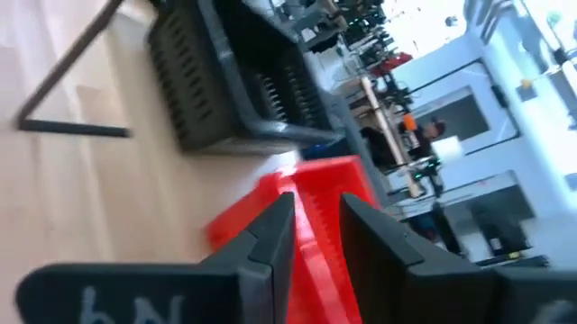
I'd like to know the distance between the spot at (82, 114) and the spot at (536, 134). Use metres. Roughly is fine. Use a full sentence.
distance from the spot at (82, 114) to the spot at (536, 134) is roughly 4.6 metres
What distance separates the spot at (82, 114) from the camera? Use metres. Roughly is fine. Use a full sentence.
The spot at (82, 114) is at a depth of 0.3 metres.
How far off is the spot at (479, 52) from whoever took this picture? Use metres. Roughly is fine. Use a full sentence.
Looking through the camera, the spot at (479, 52) is about 3.7 metres away.
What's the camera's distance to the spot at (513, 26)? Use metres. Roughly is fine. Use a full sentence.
The spot at (513, 26) has a depth from the camera of 3.6 metres.
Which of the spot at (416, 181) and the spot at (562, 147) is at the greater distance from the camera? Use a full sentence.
In this photo, of the spot at (416, 181) and the spot at (562, 147), the more distant one is the spot at (562, 147).
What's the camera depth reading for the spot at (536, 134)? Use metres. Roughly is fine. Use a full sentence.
The spot at (536, 134) has a depth from the camera of 3.5 metres.
